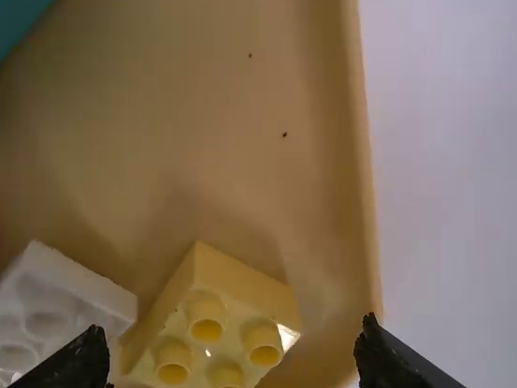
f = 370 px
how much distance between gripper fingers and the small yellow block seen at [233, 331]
5 millimetres
